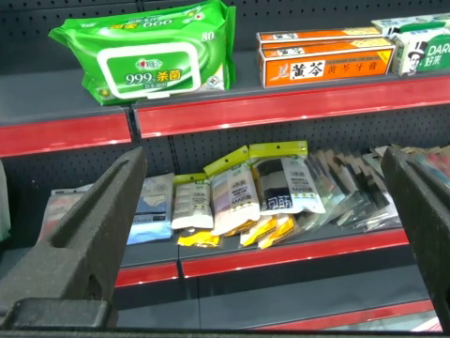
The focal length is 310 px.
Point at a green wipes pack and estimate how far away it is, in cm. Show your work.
Position in the image: (153, 54)
Endpoints: (81, 62), (232, 43)
Apparent span = √((232 − 81)² + (62 − 43)²) = 152 px
Physical span ≈ 18.5 cm
Depth = focal length × physical span ÷ apparent span = 310 × 18.5 ÷ 152 = 37.7 cm
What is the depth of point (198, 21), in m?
0.36
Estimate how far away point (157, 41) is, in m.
0.36
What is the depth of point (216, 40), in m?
0.37
